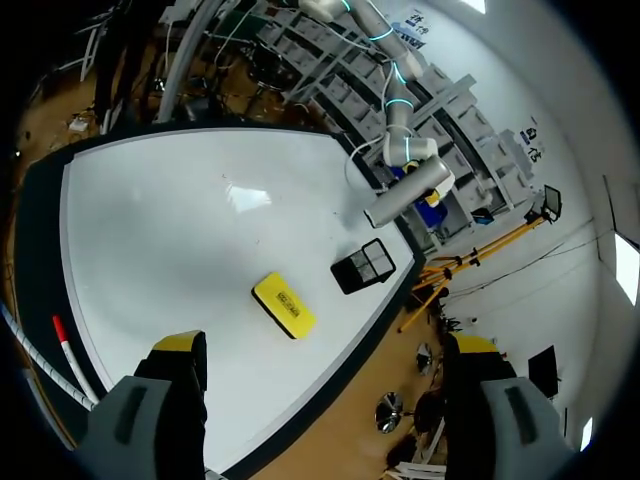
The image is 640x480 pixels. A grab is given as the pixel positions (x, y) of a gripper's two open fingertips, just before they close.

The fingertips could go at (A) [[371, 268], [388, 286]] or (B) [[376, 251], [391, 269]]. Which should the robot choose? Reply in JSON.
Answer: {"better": "A", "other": "slips"}

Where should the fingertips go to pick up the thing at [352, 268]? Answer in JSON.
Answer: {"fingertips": [[358, 246], [378, 285]]}

